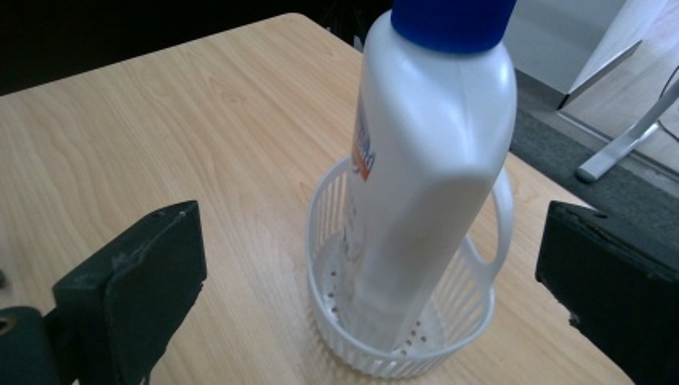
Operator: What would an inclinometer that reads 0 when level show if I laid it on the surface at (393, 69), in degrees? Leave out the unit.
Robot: 44
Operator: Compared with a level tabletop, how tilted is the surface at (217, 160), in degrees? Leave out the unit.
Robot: 0
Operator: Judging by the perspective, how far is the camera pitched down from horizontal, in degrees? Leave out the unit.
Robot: 51
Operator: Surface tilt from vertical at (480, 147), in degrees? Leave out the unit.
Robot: 58
